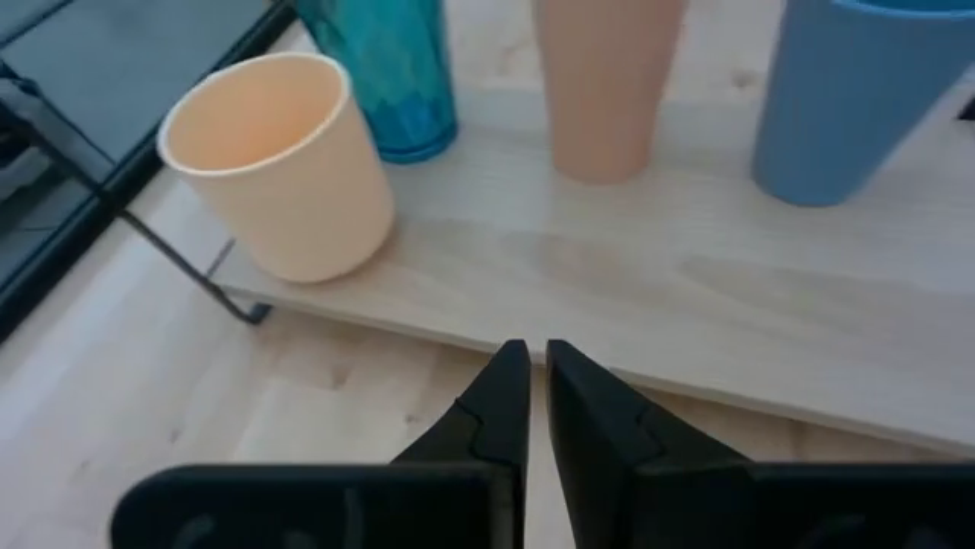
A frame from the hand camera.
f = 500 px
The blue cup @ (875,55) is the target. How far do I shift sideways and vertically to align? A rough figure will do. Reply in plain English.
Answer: Adjust 13 cm to the right and 7 cm up.
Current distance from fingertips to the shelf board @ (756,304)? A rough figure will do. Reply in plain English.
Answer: 17 cm away.
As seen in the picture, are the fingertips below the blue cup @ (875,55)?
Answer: Yes.
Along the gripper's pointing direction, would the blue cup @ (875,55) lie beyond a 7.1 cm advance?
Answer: yes
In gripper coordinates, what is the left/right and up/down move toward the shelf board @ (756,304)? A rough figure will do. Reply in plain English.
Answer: To line the gripper up with the shelf board @ (756,304) in its own frame, it should move 12 cm to the right and 4 cm down.
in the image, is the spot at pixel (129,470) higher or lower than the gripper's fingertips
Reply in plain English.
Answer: The spot at pixel (129,470) is lower in the image.
